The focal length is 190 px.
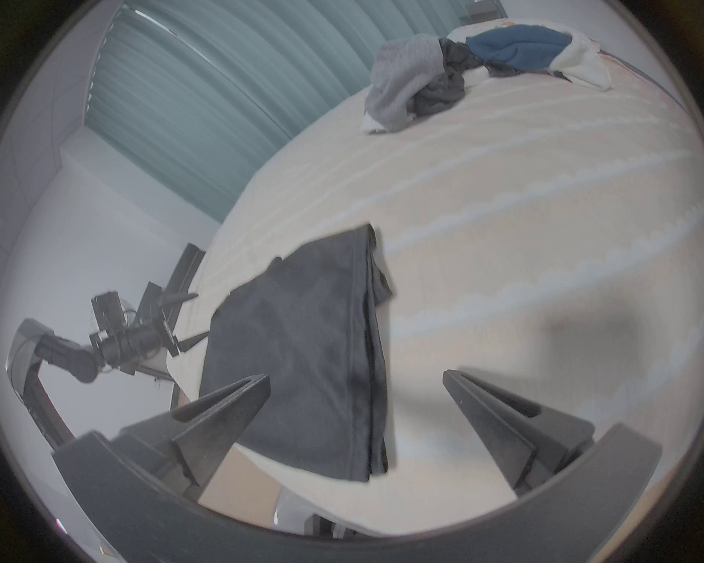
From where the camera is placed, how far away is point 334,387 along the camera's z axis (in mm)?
130

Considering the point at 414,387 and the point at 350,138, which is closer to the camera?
the point at 414,387

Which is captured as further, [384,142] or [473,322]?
[384,142]

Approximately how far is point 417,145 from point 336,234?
17.0 centimetres

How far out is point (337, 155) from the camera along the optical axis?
0.36m

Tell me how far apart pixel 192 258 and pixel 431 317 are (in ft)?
8.78

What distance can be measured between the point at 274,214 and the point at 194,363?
0.41 m

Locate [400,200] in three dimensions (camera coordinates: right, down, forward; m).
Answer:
(0.052, -0.086, 0.188)

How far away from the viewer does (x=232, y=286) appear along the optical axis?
38.1cm

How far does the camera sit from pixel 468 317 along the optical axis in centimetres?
10.8

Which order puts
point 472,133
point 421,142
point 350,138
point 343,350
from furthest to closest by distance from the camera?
point 350,138 → point 421,142 → point 472,133 → point 343,350

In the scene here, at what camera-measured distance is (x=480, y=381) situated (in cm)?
6.8

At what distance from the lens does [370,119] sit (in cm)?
28.5

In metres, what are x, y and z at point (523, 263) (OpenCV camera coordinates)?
(0.112, -0.012, 0.098)

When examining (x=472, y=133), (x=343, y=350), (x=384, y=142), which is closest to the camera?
(x=343, y=350)

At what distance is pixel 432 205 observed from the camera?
161mm

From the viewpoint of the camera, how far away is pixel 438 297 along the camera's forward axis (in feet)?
0.41

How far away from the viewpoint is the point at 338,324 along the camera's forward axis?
0.15 metres

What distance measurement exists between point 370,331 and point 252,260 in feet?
1.08

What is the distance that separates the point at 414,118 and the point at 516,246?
30.4 cm

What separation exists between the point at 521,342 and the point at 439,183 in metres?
0.16

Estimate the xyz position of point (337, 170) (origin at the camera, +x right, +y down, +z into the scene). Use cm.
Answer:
(-2.6, -20.4, 31.7)

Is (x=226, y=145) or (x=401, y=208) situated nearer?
(x=401, y=208)
